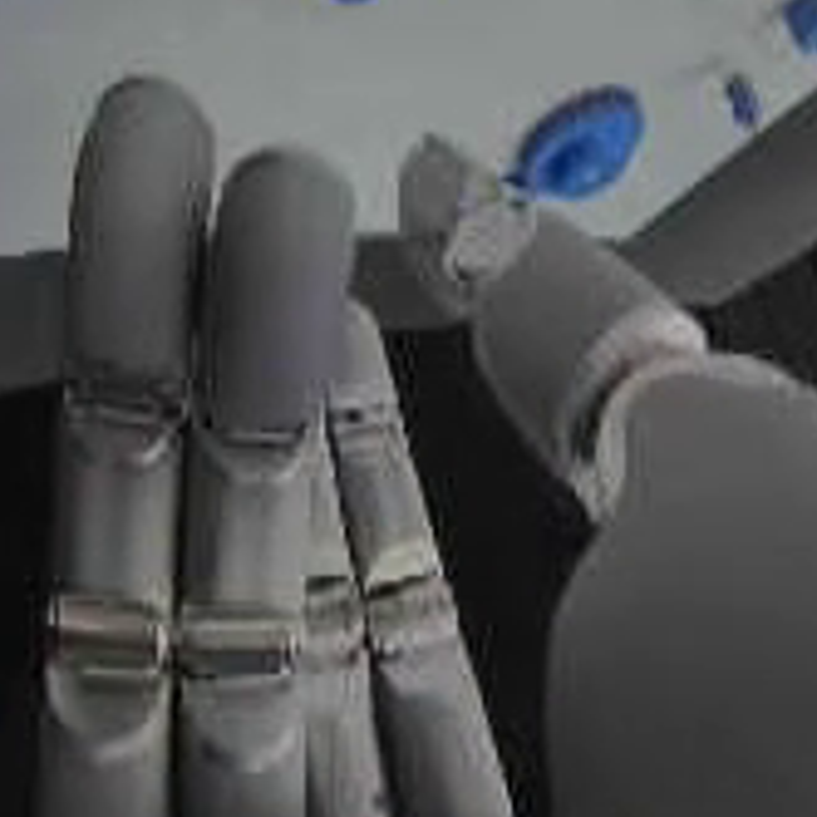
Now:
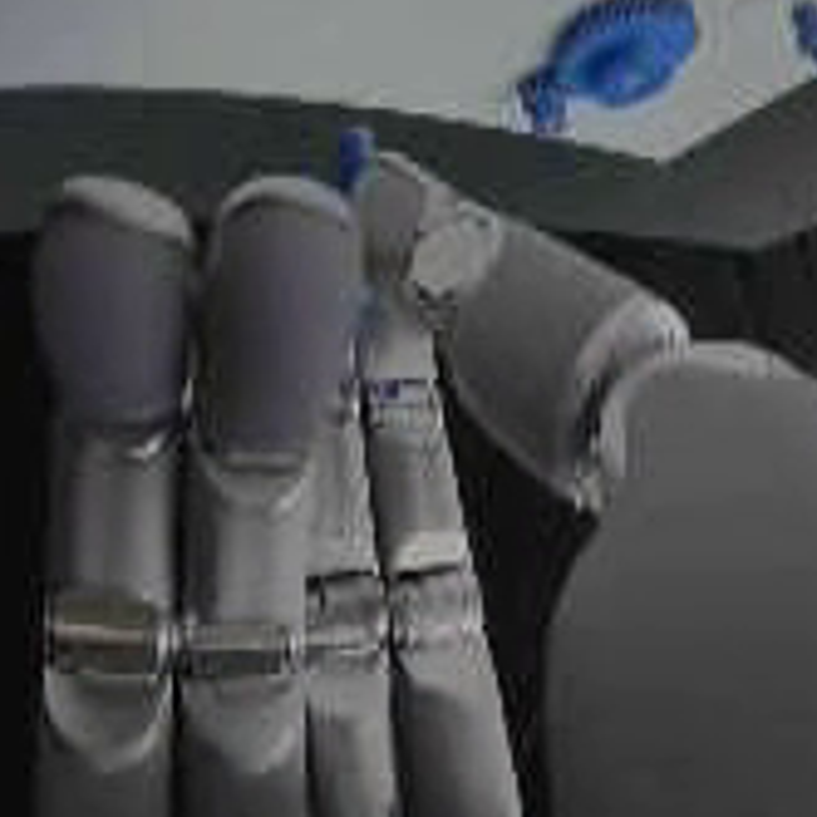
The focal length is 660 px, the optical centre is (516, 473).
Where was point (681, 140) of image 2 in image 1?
[640, 217]
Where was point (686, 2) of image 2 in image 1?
[630, 97]
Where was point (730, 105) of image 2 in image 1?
[679, 179]
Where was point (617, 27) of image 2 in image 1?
[572, 130]
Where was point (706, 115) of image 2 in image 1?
[659, 192]
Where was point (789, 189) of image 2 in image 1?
[742, 243]
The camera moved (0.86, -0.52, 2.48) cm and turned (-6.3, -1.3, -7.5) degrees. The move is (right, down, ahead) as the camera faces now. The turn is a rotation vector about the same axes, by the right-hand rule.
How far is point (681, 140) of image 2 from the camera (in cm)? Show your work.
Same point in image 1: (640, 217)
Lens distortion: too large to triangulate
Depth by eye ≈ 38.6 cm
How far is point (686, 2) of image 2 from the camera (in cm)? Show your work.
Same point in image 1: (630, 97)
Lens distortion: too large to triangulate
Depth by eye ≈ 23.4 cm
